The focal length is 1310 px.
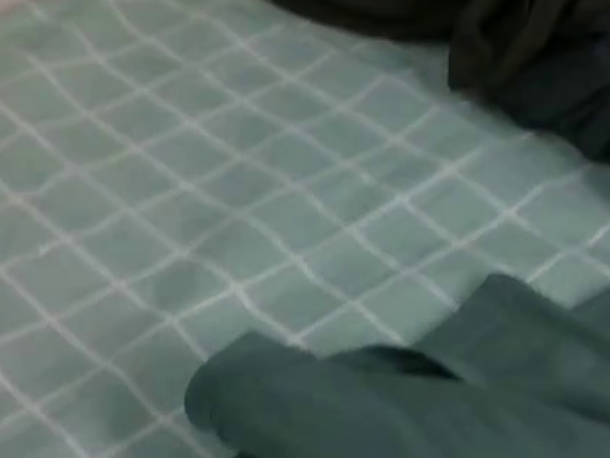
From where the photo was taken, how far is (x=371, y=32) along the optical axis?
878mm

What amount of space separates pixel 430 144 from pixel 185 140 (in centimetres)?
14.3

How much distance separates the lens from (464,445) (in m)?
0.514

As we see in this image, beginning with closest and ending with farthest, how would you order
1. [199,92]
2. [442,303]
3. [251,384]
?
[251,384] < [442,303] < [199,92]

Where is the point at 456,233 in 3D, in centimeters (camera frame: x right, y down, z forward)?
(8.1, 0.2, 70.9)

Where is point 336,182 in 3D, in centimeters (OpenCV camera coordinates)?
(1.8, -2.6, 75.2)

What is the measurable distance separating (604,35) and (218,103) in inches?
9.30

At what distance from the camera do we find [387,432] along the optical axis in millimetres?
515

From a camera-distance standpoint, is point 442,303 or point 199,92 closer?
point 442,303

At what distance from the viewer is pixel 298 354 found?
0.565m

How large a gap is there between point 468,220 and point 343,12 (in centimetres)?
22.1

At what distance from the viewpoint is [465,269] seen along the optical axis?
2.245ft

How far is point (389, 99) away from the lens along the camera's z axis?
81.8 centimetres

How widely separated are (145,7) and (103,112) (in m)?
0.130

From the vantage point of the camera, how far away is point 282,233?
2.347 ft

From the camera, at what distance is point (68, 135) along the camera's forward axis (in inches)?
31.55

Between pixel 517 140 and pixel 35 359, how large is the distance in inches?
12.03

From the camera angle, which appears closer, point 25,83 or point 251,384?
point 251,384

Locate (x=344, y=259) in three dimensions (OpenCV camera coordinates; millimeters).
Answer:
(21, 16, 695)

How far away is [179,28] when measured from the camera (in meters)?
0.900

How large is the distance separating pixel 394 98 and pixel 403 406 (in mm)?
323

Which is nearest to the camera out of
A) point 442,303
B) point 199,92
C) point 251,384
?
point 251,384

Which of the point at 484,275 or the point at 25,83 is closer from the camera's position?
the point at 484,275
